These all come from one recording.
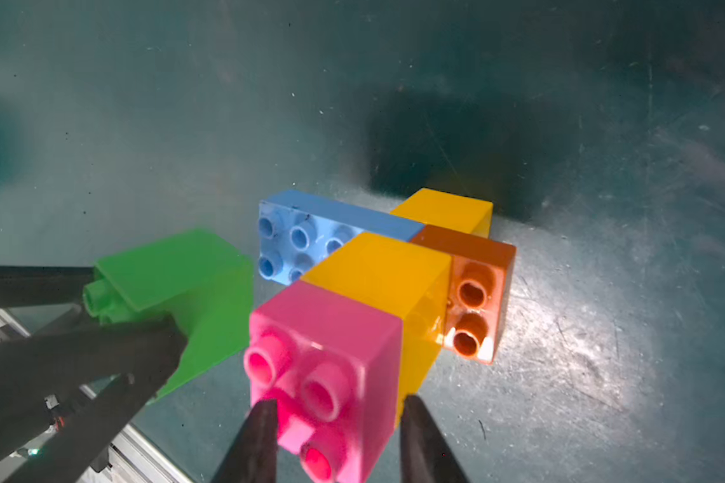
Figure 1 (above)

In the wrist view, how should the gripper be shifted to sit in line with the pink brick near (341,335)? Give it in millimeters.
Right by 3 mm and up by 17 mm.
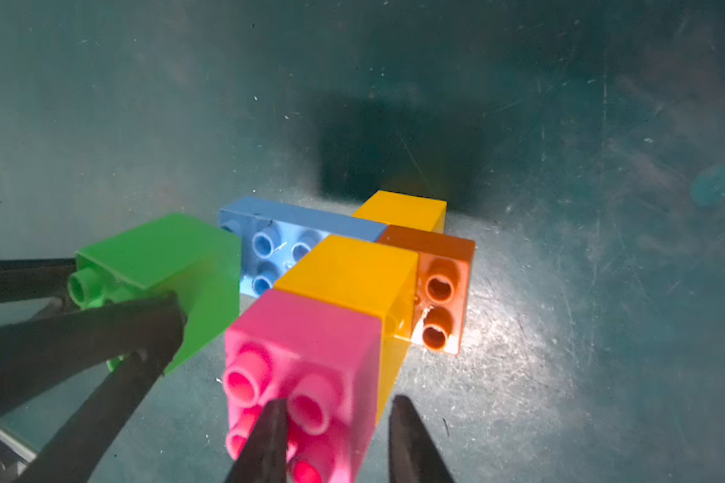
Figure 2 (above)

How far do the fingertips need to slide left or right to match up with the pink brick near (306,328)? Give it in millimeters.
Left by 5 mm.
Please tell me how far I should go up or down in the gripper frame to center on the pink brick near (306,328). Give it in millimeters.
Up by 18 mm.
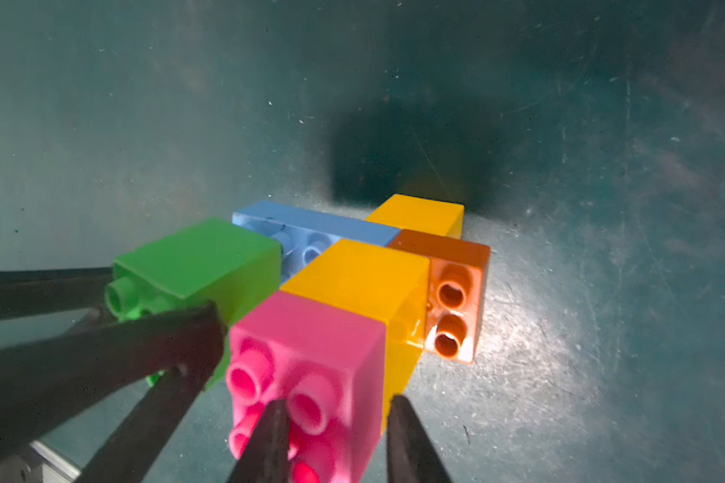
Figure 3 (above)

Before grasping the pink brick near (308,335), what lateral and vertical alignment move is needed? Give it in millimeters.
Left by 4 mm and up by 19 mm.
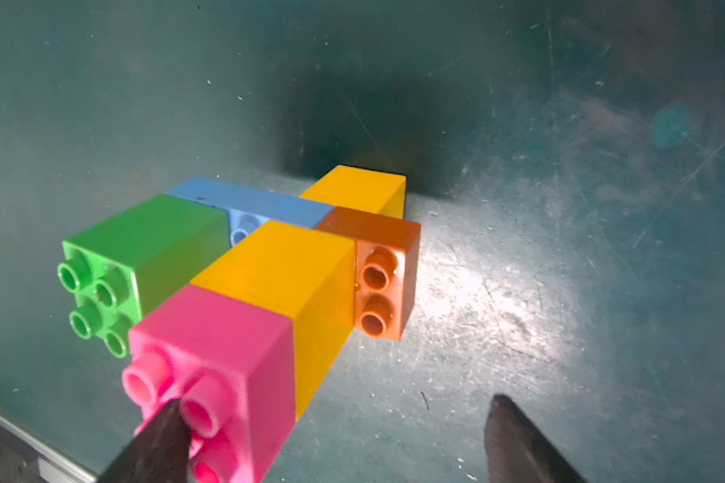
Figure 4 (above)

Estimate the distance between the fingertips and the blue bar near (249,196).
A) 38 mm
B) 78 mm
B
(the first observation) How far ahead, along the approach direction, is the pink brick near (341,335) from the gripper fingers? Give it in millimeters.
8 mm.
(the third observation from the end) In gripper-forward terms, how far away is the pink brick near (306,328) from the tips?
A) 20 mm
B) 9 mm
B
